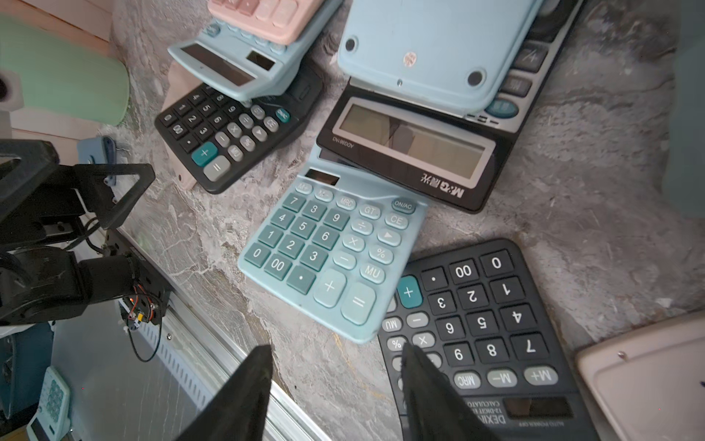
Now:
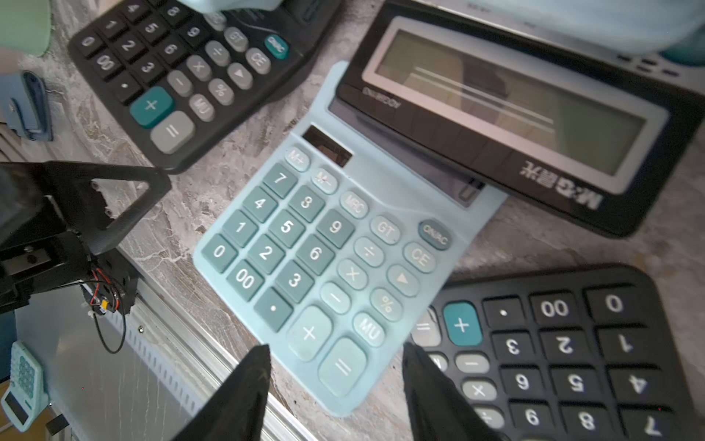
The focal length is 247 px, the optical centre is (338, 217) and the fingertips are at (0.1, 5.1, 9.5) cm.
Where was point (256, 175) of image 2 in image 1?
[278, 203]
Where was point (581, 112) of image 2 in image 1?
[452, 145]
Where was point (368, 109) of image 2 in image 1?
[337, 150]
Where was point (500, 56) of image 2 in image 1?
[407, 116]
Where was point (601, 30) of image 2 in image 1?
[452, 102]
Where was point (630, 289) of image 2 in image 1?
[504, 252]
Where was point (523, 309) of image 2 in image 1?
[446, 275]
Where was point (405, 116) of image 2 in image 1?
[355, 152]
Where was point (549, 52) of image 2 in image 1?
[433, 113]
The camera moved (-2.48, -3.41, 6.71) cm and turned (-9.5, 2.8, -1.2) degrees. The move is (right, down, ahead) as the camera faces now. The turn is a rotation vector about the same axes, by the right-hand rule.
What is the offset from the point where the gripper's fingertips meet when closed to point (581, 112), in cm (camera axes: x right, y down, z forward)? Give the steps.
Same point in image 1: (452, 145)
Lens distortion: small
With the camera's turn undone = (452, 145) rotated by (9.5, -2.8, 1.2) degrees = (446, 103)
Parallax in x = 446 - 581 = -135 px
Pixels from centre = 446 - 338 = 108 px
Depth = (focal length * move right - pixels from centre * move ahead) / parallax = (247 * (-2.48) - 108 * 6.71) / (-135) = (-612.56 - 724.68) / (-135) = -1337.24 / (-135) = 9.9 cm
Right of the camera ~ 9.9 cm
Down from the camera ~ -3.9 cm
Offset = (right, down, depth) - fingertips = (9.9, -3.9, 9.9) - (0.1, 5.1, 9.5) = (9.8, -9.0, 0.4) cm
Between the fingers? no
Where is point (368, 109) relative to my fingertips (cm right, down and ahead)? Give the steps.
Same point in image 1: (337, 150)
Lens distortion: small
With the camera's turn undone = (337, 150) rotated by (9.5, -2.8, 1.2) degrees = (326, 103)
Parallax in x = 326 - 368 = -42 px
Pixels from centre = 326 - 338 = -12 px
Depth = (focal length * move right - pixels from centre * move ahead) / parallax = (247 * (-2.48) - (-12) * 6.71) / (-42) = (-612.56 - (-80.52)) / (-42) = -532.04 / (-42) = 12.7 cm
Right of the camera ~ 1.5 cm
Down from the camera ~ -5.2 cm
Offset = (right, down, depth) - fingertips = (1.5, -5.2, 12.7) - (0.1, 5.1, 9.5) = (1.4, -10.3, 3.2) cm
Between the fingers? no
